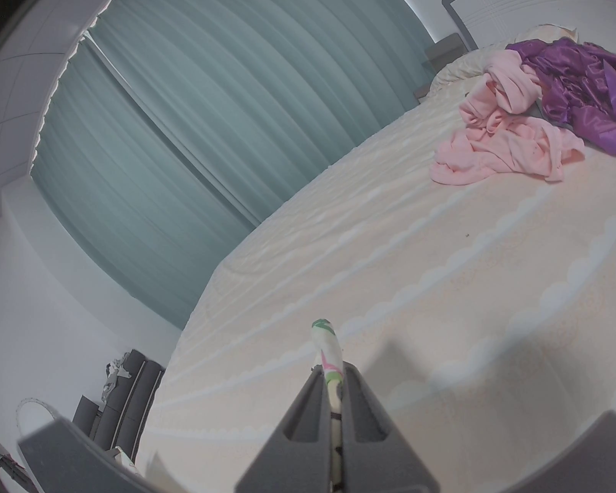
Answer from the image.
Can you tell me which is farther away, the point at [313, 311] or the point at [184, 350]? The point at [184, 350].
Quick one: depth of the point at [153, 320]? A rough figure will do. 176 cm.
Any idea how far the point at [380, 234] is from the point at [184, 350]? A rough figure will do. 65 cm.
Give the 3D distance separating the point at [153, 320] and the point at [255, 357]. A rough figure will do. 228 cm.
